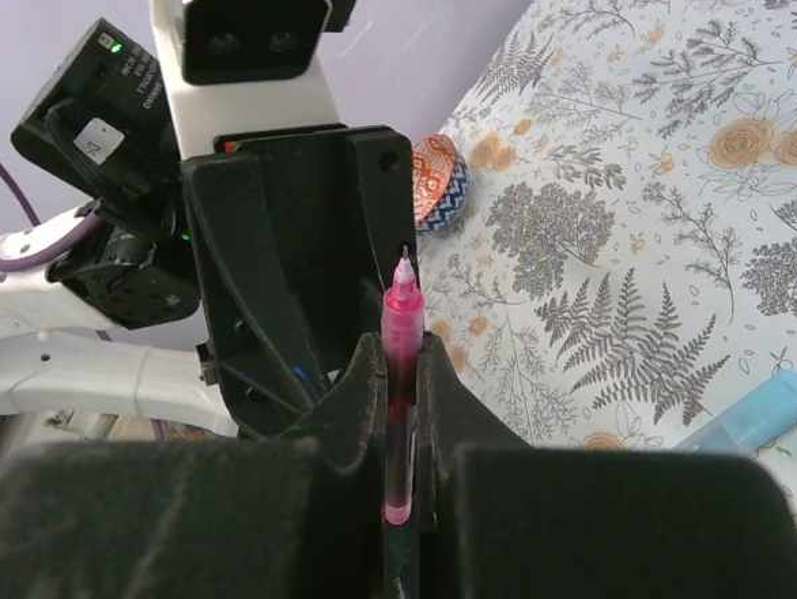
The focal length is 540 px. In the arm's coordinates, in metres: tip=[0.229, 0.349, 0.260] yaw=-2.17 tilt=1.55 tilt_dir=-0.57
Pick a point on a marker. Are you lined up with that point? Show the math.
Marker: at (403, 300)
Spot straight below the gripper: (756, 507)
Error right in the image ~ 0.023 m, after correcting for the viewing angle (in raw pixels, the point is left of the landing spot)
Error up in the image ~ -0.006 m, after correcting for the viewing angle (in raw pixels, the point is above the landing spot)
Image right, in the arm's axes = (cos(yaw), sin(yaw)) = (cos(-2.17), sin(-2.17)) = (-0.564, -0.826)
Image up, in the arm's axes = (-sin(yaw), cos(yaw)) = (0.826, -0.564)
Move = error right * image right + error up * image up = 0.023 * (-0.564, -0.826) + (-0.006) * (0.826, -0.564) = (-0.018, -0.016) m
New position = tip + move = (0.229, 0.349) + (-0.018, -0.016) = (0.211, 0.333) m
Distance to move = sqrt((-0.018)**2 + (-0.016)**2) = 0.024 m
Lined up (within 0.02 m)? 0.024 >= 0.02, so no
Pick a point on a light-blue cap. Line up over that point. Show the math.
Light-blue cap: at (784, 400)
Spot straight below the gripper: (756, 507)
Error right in the image ~ 0.037 m
Error up in the image ~ 0.042 m
Image right, in the arm's axes = (cos(yaw), sin(yaw)) = (cos(-2.17), sin(-2.17)) = (-0.564, -0.826)
Image up, in the arm's axes = (-sin(yaw), cos(yaw)) = (0.826, -0.564)
Move = error right * image right + error up * image up = 0.037 * (-0.564, -0.826) + 0.042 * (0.826, -0.564) = (0.014, -0.054) m
New position = tip + move = (0.229, 0.349) + (0.014, -0.054) = (0.243, 0.295) m
Distance to move = sqrt(0.014**2 + (-0.054)**2) = 0.056 m
Lined up before the move (within 0.02 m)? 0.056 >= 0.02, so no
